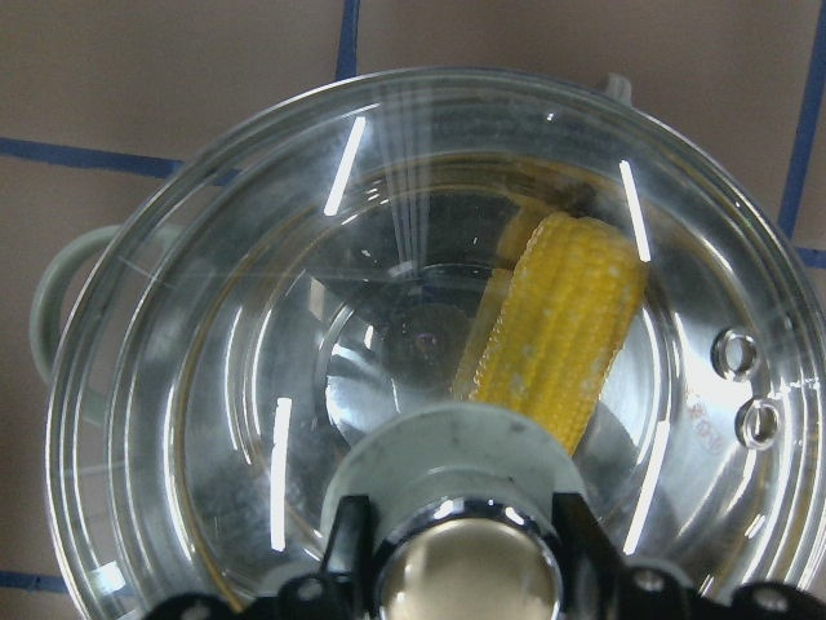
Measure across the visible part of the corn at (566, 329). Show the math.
Real span ~ 4.8 cm
Edges: (504, 301), (617, 352)
Span in the image = sqrt((617 - 504)**2 + (352 - 301)**2) = 124 px
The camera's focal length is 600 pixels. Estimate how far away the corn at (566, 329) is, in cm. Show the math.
Distance from the camera = focal length * real span / span in the image = 600 * 4.8 / 124 = 23.2 cm
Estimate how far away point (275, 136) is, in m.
0.186
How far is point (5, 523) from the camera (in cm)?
33.2
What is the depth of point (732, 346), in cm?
21.5
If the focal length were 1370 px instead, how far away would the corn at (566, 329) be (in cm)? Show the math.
Distance from the camera = focal length * real span / span in the image = 1370 * 4.8 / 124 = 53.0 cm
